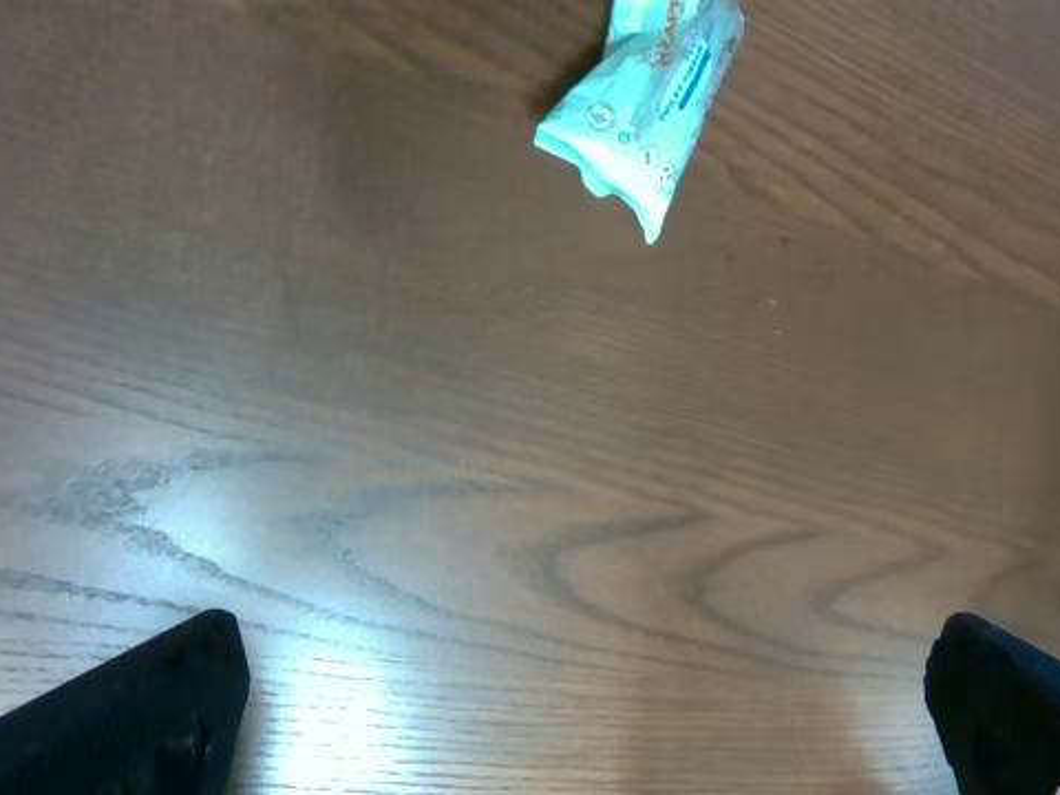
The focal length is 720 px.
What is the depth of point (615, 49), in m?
0.351
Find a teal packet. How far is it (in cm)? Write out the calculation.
Location: (619, 129)
Edges: (585, 77), (701, 126)
Span in the image = sqrt((701 - 585)^2 + (126 - 77)^2) = 126 px
Actual span ≈ 6.1 cm
Depth = focal length * actual span / span in the image = 720 * 6.1 / 126 = 34.9 cm
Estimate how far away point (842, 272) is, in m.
0.429
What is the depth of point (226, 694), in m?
0.092
